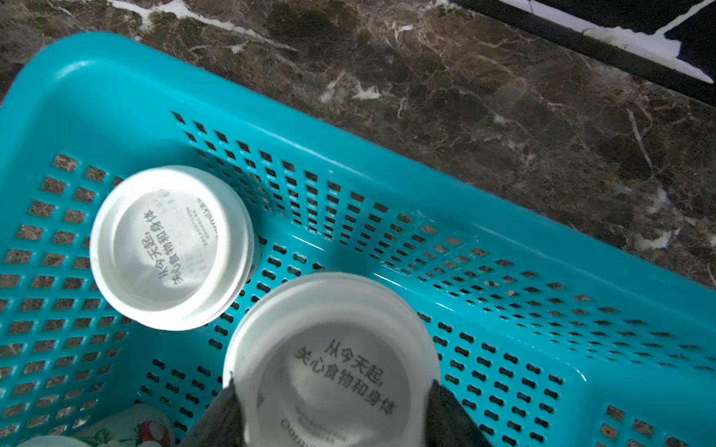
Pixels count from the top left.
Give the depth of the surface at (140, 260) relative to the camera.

13 cm, roughly.

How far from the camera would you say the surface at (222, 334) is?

The camera is 20 cm from the surface at (222, 334).

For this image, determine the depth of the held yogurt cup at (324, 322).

Close to 9 cm.

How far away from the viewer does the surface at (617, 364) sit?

Its depth is about 18 cm.

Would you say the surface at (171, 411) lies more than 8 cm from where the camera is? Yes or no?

Yes

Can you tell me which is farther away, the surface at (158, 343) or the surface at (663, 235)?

The surface at (663, 235) is the farther one.

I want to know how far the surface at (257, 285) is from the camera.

20 cm from the camera.

